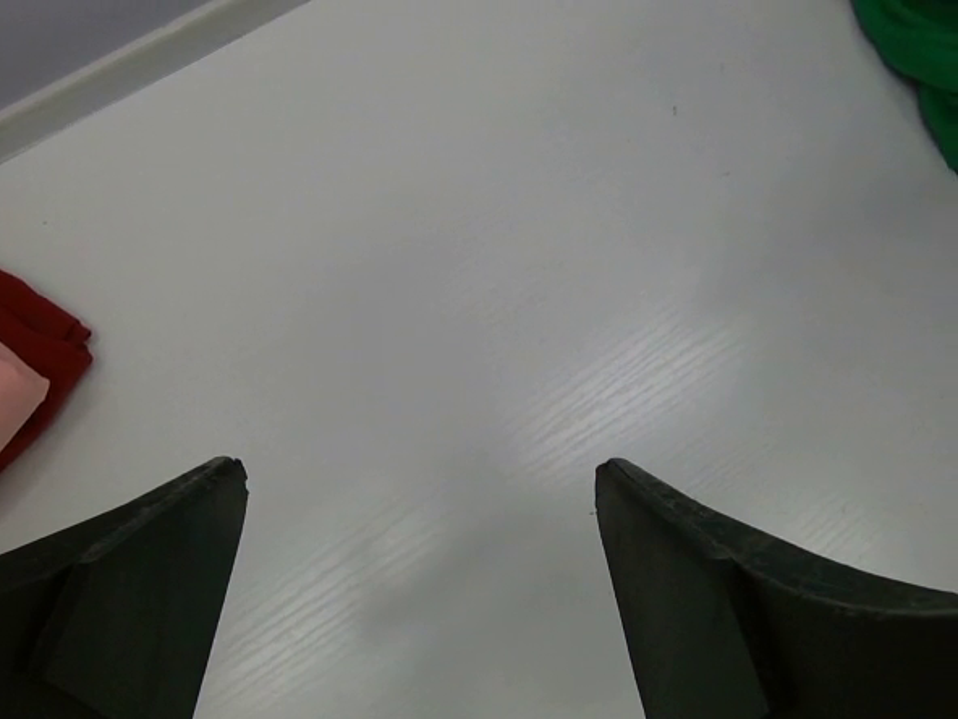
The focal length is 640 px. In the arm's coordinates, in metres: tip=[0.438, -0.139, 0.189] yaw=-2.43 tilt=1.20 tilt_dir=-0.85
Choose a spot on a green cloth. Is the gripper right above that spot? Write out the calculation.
Green cloth: pixel (913, 33)
Where the gripper would land: (437, 535)
Error right in the image ≈ 0.278 m
Error up in the image ≈ 0.283 m
Image right, in the arm's axes = (cos(yaw), sin(yaw)) = (cos(-2.43), sin(-2.43)) = (-0.757, -0.653)
Image up, in the arm's axes = (-sin(yaw), cos(yaw)) = (0.653, -0.757)
Move = error right × image right + error up × image up = 0.278 × (-0.757, -0.653) + 0.283 × (0.653, -0.757) = (-0.026, -0.396) m
New position = tip + move = (0.438, -0.139) + (-0.026, -0.396) = (0.412, -0.535) m
Distance to move = √((-0.026)² + (-0.396)²) = 0.397 m
Lined up (within 0.02 m)? 0.397 ≥ 0.02, so no
